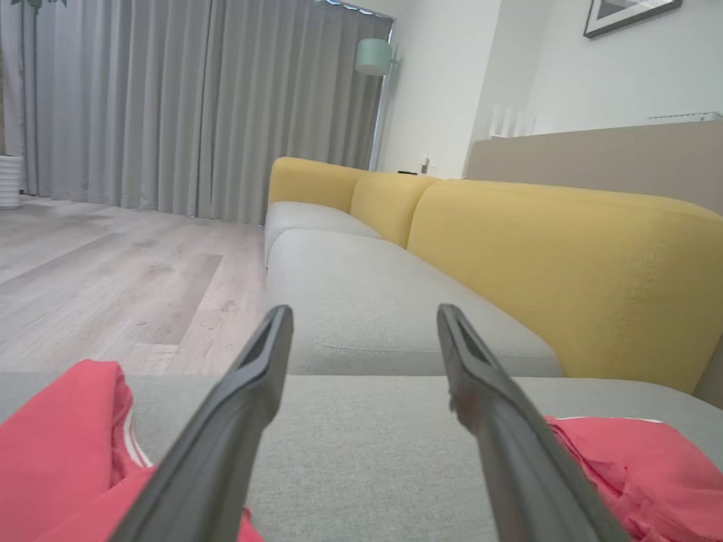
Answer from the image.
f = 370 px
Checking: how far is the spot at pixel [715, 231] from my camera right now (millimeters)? Roughly 674 millimeters from the viewpoint.
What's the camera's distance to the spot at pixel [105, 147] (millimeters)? It's about 3070 millimeters away.
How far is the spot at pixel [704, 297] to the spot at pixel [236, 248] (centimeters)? It comes to 232 centimeters.
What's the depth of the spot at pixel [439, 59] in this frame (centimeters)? 235 centimeters.
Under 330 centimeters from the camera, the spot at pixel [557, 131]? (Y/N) Y
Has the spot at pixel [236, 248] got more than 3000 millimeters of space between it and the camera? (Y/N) N
